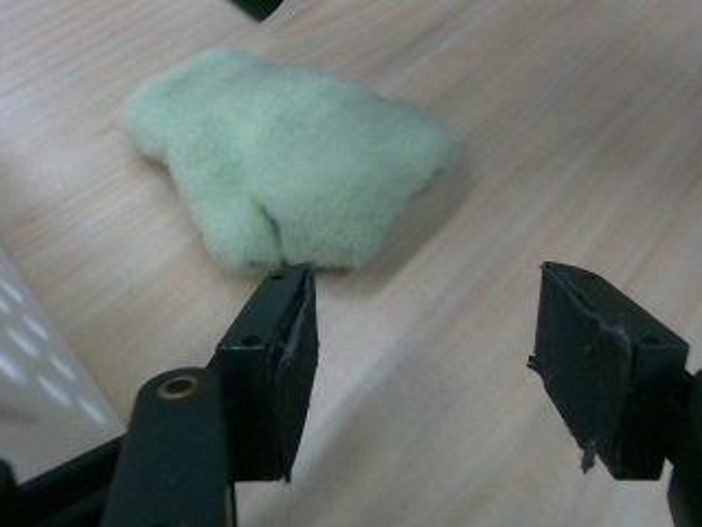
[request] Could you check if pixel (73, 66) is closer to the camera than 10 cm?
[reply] no
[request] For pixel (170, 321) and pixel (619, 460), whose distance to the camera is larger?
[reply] pixel (170, 321)
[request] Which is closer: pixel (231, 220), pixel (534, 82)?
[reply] pixel (231, 220)
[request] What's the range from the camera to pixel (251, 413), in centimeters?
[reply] about 7.1 cm
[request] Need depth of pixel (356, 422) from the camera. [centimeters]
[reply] about 13.0 cm
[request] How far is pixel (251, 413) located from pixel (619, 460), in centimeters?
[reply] about 5.4 cm
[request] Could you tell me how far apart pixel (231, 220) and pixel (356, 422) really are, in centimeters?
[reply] about 7.3 cm
